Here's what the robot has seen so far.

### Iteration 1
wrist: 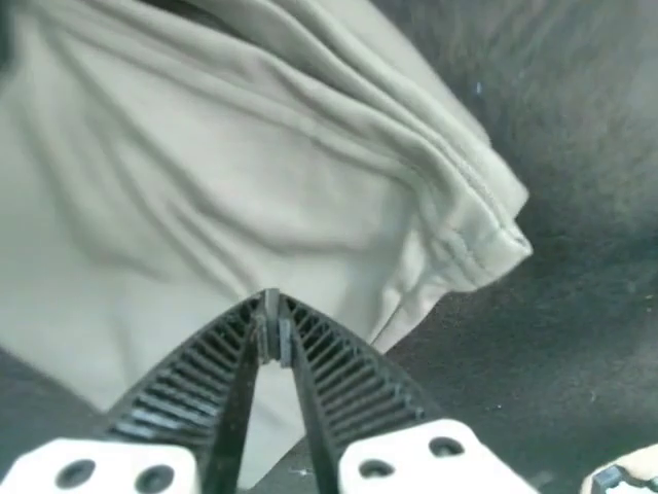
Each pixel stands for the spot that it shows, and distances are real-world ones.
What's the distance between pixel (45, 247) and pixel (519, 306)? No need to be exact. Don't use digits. nineteen centimetres
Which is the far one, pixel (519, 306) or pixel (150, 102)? pixel (519, 306)
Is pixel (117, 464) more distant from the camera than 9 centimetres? no
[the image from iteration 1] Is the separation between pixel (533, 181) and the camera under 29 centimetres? yes

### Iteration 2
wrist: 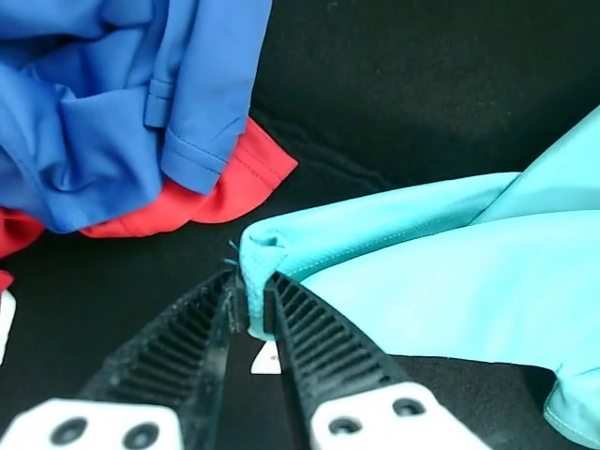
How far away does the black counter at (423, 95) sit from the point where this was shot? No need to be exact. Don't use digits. twenty-three centimetres
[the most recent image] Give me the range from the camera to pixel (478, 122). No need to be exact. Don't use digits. twenty-two centimetres
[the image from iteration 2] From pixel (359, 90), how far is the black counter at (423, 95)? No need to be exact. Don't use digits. three centimetres
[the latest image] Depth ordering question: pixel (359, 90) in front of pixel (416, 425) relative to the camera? no
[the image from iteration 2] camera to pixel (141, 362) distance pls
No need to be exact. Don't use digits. nine centimetres
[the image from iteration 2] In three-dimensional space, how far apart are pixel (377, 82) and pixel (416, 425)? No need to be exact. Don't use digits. twenty centimetres
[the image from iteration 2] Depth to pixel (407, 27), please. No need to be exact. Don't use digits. twenty-three centimetres
